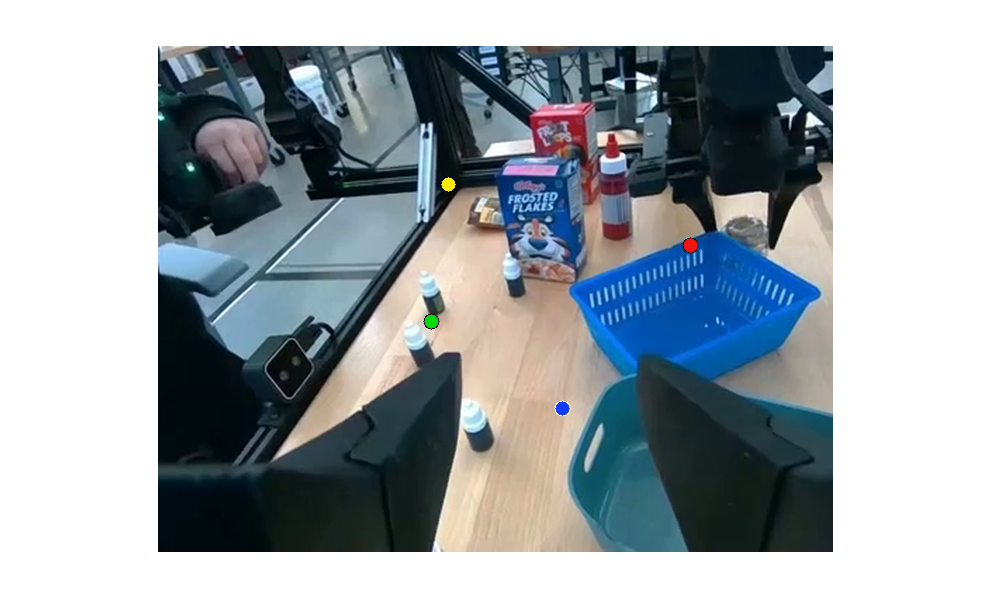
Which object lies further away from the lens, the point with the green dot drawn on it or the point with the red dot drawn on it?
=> The point with the green dot drawn on it
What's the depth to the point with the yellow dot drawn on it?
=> 72.8cm
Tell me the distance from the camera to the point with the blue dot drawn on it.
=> 35.9cm
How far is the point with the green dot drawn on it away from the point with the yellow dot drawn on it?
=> 31.8cm
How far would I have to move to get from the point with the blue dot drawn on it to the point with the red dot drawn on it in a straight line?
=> 18.7cm
